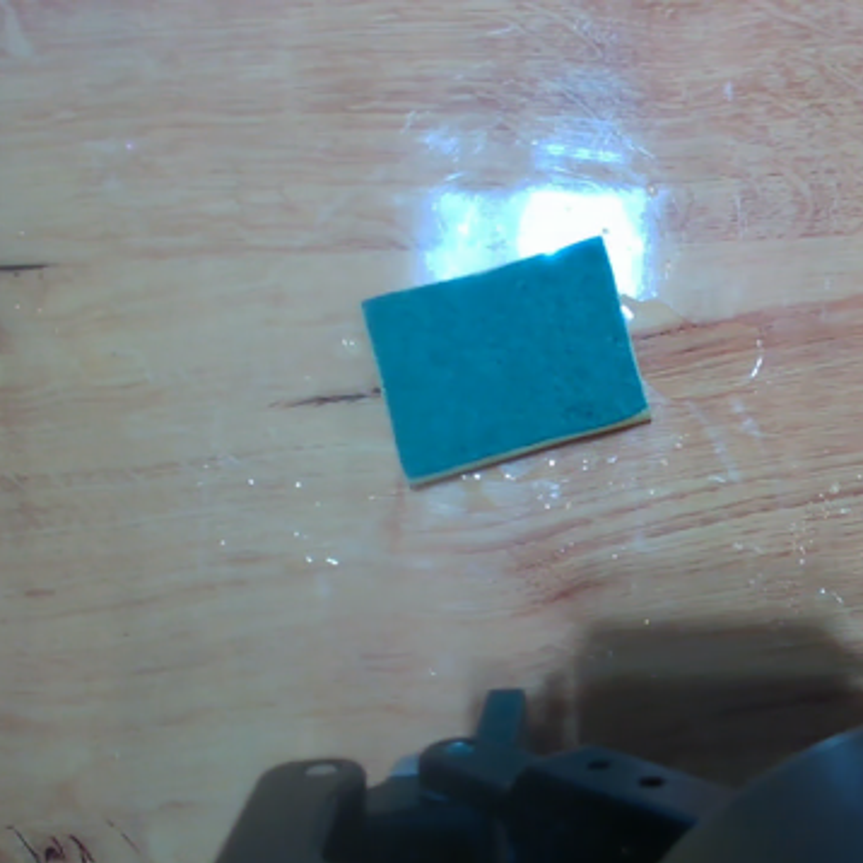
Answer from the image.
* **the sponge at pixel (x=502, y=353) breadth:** 92 millimetres
